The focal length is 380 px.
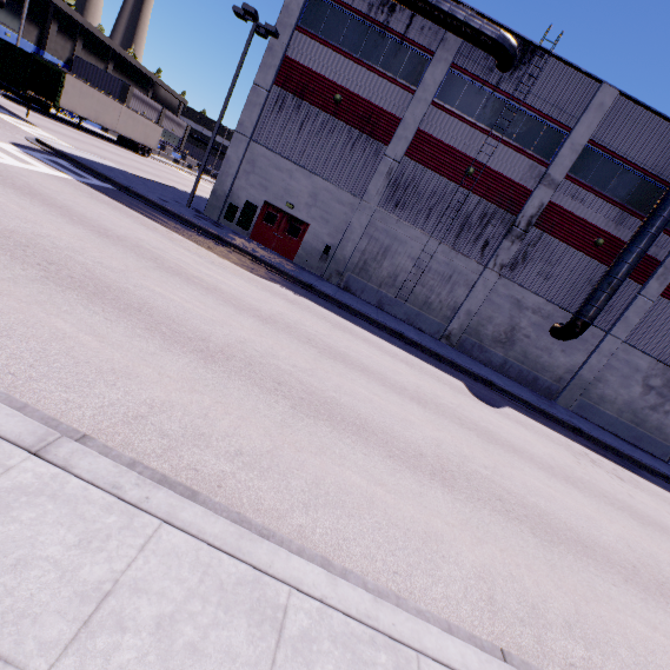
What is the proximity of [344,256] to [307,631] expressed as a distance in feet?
67.6

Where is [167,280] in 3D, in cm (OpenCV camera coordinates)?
(-430, -137, 965)

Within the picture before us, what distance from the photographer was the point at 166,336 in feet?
22.5

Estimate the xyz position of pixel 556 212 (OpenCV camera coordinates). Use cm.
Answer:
(1196, -657, 2102)

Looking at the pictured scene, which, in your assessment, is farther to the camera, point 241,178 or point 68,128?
point 68,128

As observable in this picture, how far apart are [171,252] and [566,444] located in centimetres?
1660

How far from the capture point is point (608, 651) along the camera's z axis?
4.90 metres

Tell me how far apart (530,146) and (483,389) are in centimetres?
1328

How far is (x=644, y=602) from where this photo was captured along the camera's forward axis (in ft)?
21.6

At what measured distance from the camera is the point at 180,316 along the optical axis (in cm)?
802

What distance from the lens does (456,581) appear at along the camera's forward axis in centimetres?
470

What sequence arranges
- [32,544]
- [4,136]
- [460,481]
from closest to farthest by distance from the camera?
[32,544] → [460,481] → [4,136]

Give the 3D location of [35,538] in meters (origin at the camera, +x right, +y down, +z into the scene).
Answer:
(-2.12, 1.44, 2.55)

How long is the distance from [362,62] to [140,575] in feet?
78.4

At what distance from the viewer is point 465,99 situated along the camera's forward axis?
20358 millimetres

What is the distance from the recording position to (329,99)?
68.2 ft

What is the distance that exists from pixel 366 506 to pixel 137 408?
3348 millimetres

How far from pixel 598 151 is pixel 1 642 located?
1039 inches

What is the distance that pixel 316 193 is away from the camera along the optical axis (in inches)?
862

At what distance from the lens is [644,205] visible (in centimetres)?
2068

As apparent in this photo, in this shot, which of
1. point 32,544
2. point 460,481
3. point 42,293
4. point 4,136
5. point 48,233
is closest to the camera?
point 32,544

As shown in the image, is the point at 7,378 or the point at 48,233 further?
the point at 48,233

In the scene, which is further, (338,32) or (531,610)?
(338,32)
